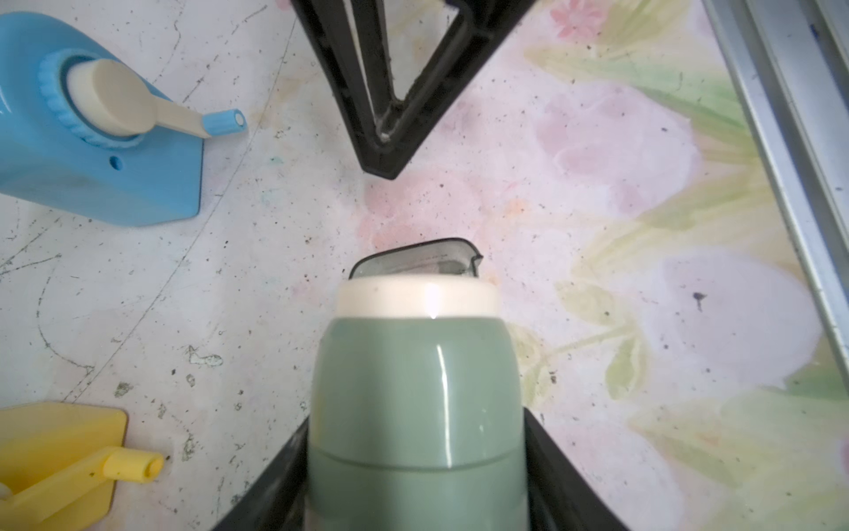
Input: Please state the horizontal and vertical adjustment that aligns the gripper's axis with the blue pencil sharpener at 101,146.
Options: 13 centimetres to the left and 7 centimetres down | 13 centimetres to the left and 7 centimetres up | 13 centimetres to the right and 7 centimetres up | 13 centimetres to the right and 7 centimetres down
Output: 13 centimetres to the left and 7 centimetres up
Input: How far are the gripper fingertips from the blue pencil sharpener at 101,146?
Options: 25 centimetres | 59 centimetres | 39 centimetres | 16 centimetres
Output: 16 centimetres
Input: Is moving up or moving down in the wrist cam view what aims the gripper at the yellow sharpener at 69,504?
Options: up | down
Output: down
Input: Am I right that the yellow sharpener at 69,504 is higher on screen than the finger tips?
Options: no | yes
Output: no
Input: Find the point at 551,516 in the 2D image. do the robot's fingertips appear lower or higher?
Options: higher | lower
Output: higher
